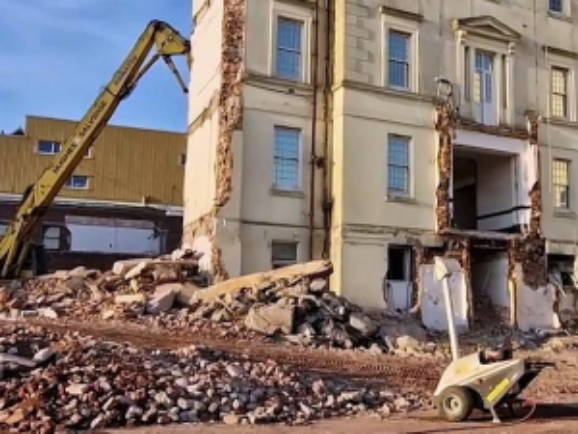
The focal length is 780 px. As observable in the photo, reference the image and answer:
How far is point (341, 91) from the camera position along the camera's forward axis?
24.4m

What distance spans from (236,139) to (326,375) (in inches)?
433

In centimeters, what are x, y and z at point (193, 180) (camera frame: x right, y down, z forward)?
(-314, -125, 2723)

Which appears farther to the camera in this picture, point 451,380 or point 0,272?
point 0,272

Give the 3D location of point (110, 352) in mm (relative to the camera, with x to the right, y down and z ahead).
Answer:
(-2790, 2150, 13074)

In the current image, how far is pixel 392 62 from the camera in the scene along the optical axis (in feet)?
83.5

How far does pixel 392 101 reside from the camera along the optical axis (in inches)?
989

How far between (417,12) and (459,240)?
775 centimetres

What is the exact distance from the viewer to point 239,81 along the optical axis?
2388 centimetres

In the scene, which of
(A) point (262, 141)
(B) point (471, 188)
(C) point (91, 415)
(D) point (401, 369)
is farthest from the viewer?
(B) point (471, 188)

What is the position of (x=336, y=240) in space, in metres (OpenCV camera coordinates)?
(1.47, 0.70, 23.86)

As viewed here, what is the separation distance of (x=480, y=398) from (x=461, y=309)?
576 inches

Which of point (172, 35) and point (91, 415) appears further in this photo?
point (172, 35)

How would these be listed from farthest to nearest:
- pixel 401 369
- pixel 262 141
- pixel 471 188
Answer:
pixel 471 188
pixel 262 141
pixel 401 369

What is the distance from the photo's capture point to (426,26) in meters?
26.0

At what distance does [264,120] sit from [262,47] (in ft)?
7.57

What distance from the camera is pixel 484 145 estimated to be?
26.4m

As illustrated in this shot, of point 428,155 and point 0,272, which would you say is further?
point 0,272

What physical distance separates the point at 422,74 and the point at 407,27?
5.26 feet

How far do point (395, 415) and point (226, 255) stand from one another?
12069mm

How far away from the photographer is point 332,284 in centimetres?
2355

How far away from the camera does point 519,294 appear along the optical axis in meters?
25.7

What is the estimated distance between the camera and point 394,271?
24907 mm
